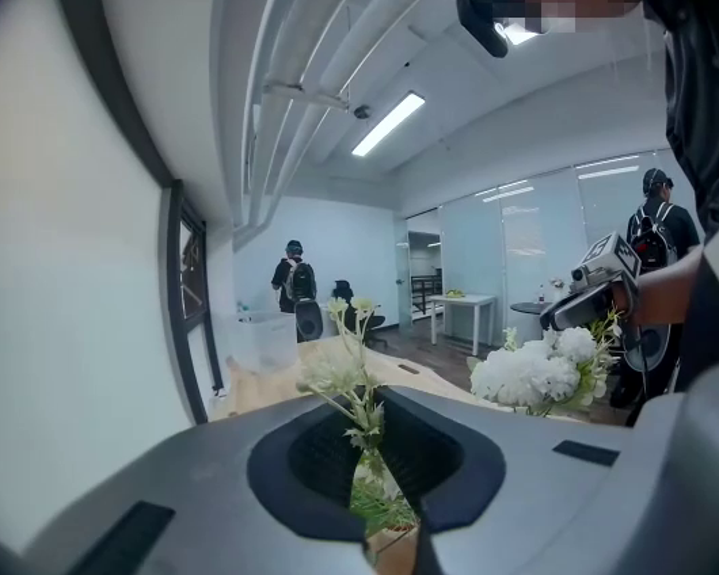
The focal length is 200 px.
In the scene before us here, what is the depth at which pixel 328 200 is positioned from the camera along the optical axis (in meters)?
3.320

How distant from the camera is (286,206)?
118.06 inches

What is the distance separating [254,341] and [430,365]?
7.126 ft

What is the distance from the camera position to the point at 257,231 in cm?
277.9

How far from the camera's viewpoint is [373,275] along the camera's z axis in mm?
3633

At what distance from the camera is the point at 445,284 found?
3.444 meters

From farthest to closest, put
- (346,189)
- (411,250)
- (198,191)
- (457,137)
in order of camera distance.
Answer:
(411,250) → (346,189) → (457,137) → (198,191)

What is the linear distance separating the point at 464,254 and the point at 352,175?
243.5 centimetres

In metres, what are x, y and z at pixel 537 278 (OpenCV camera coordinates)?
(2.304, -0.110, 2.153)

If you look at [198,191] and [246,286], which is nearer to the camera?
[198,191]

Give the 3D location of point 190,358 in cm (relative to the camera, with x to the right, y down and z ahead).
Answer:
(-101.7, 43.0, 100.8)

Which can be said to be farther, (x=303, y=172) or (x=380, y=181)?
(x=380, y=181)

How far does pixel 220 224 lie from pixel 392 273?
2879mm

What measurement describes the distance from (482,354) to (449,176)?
2793mm

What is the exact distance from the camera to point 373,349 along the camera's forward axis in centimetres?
309.2

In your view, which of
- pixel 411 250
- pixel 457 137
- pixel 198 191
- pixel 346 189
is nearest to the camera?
pixel 198 191

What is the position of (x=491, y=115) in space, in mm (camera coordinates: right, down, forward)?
(1884, -2472, 2105)

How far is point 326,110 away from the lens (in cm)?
85.4

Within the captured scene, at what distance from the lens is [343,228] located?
3.428m

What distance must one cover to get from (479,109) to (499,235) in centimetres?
181.7

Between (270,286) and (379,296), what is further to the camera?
(379,296)

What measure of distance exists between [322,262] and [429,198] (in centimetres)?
220.3

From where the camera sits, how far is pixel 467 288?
3094 mm
